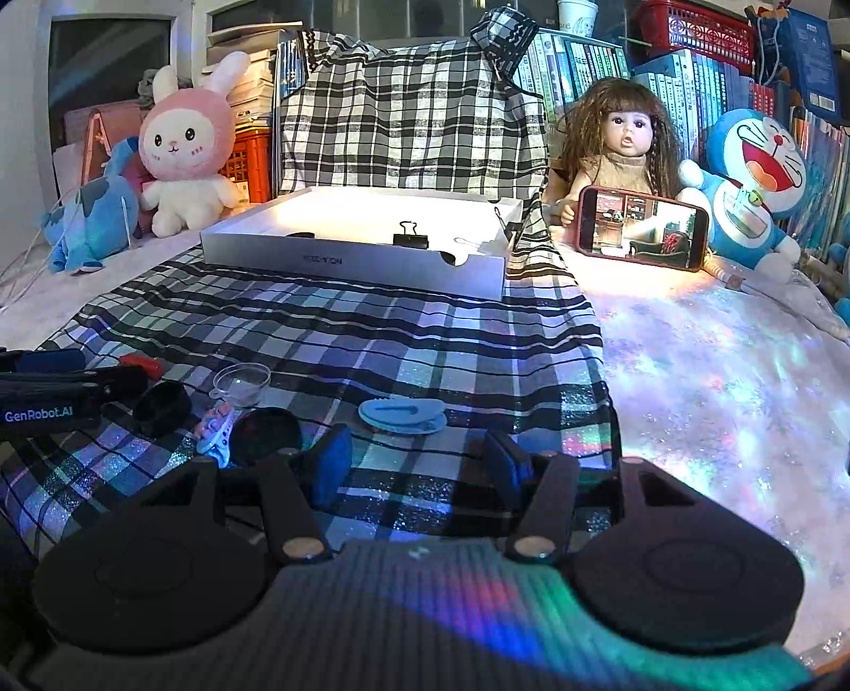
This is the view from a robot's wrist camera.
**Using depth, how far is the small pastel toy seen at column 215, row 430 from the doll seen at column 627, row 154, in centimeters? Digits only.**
50.4

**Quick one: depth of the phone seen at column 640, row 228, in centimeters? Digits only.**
38.5

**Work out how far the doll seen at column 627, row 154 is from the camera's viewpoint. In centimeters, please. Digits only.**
40.4

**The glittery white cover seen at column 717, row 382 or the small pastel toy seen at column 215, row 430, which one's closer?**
small pastel toy

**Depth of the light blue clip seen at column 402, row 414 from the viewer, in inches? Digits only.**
7.2

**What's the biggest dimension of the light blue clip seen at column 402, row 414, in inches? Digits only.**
1.6

